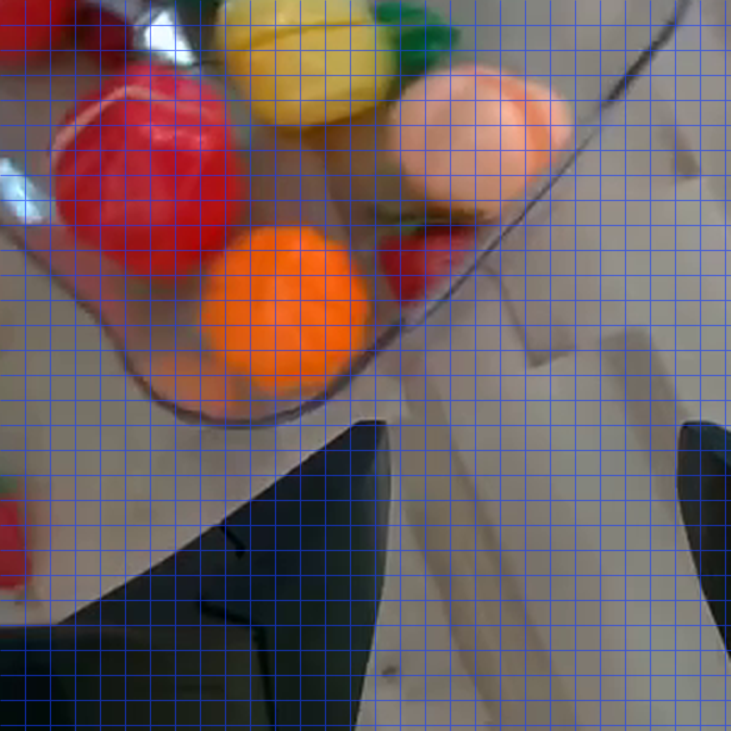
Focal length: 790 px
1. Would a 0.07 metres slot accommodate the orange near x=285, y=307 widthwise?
yes
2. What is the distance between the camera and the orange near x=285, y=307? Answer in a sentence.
I'd estimate 0.235 metres.
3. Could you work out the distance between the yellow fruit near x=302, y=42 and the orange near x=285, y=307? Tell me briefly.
~0.084 metres
